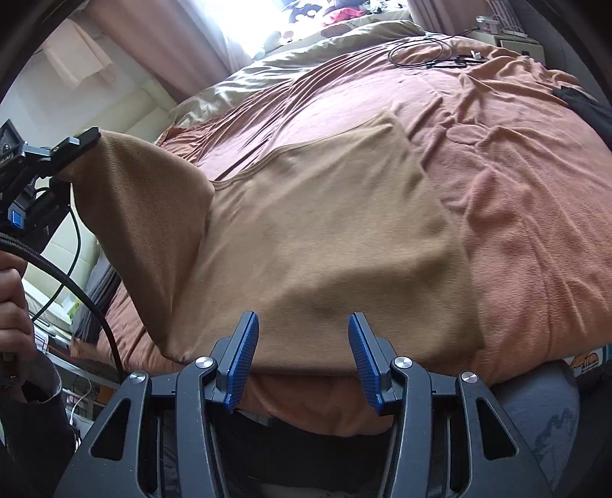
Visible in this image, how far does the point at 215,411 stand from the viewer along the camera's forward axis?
64 mm

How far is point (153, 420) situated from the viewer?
0.057 meters

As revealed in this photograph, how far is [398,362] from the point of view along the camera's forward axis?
0.079 m

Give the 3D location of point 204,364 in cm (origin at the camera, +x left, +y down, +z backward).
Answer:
(3.7, 3.9, -7.7)

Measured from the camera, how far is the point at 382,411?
6.7 centimetres

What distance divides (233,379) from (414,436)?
61mm

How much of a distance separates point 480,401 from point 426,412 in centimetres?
2.4

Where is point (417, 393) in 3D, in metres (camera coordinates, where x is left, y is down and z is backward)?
(-0.036, 0.043, -0.062)

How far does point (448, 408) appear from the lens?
0.064 metres

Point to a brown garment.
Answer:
(325, 229)

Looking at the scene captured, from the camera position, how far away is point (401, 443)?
0.148 feet

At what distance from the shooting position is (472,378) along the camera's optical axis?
65 mm

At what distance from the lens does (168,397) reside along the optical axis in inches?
2.46
